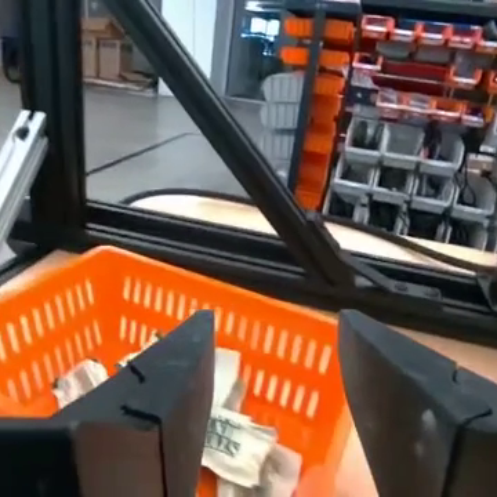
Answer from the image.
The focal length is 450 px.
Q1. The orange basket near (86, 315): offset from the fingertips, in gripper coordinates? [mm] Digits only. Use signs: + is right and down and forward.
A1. (-86, 57, 110)

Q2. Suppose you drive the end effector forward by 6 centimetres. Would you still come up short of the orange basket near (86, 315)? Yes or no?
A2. yes

